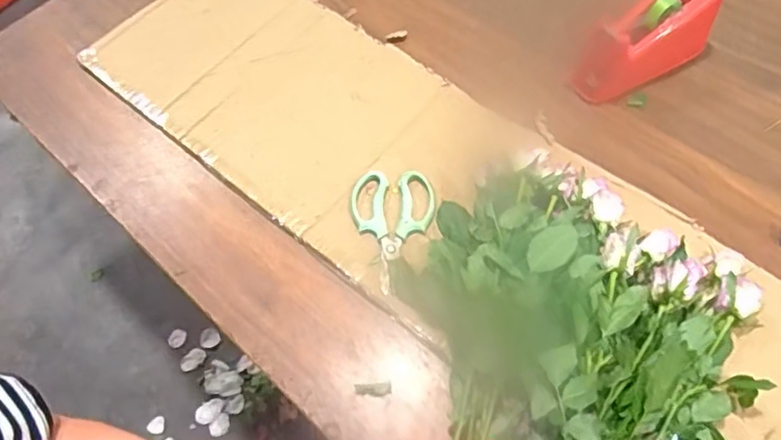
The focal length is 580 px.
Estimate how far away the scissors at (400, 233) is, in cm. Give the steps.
Edges: (382, 172), (383, 293)
Physical span parallel to the image plane ~ 14.4 cm
Apparent span = sqrt((383 - 382)**2 + (293 - 172)**2) = 121 px
Distance = focal length * physical span / apparent span = 580 * 14.4 / 121 = 69.0 cm
